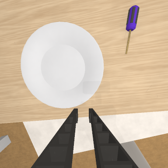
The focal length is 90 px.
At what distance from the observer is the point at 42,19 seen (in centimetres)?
20.7

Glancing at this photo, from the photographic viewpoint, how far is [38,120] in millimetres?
249

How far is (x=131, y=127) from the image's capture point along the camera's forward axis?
0.237m

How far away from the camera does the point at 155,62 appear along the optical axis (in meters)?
0.207

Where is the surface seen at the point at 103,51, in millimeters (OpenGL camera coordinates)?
(47, 79, -210)

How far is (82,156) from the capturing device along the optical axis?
1.364 metres

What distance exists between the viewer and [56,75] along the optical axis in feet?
0.727

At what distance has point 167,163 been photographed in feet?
4.242

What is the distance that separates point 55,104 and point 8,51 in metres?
0.186

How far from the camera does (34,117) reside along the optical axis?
0.249 m

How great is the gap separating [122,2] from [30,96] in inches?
12.60

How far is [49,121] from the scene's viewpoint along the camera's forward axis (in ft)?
0.819

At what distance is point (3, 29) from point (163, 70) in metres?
0.408

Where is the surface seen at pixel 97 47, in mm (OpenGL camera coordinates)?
(29, 82, -192)

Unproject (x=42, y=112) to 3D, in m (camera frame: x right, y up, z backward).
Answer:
(-0.121, -0.082, -0.245)

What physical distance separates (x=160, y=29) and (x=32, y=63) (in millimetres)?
308
